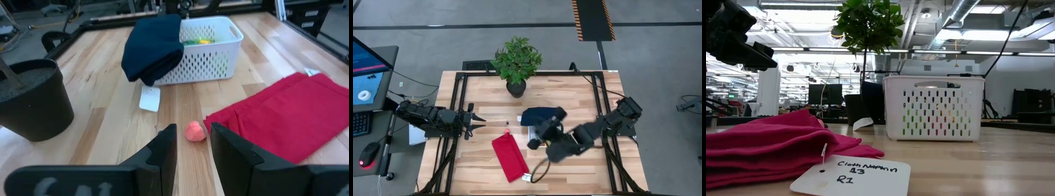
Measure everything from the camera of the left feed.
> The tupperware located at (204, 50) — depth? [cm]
The depth is 32 cm.
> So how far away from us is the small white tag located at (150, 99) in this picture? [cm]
Approximately 33 cm.
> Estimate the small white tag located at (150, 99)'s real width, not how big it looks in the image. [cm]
Somewhere near 4 cm.
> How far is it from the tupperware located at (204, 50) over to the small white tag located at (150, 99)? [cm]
Close to 13 cm.
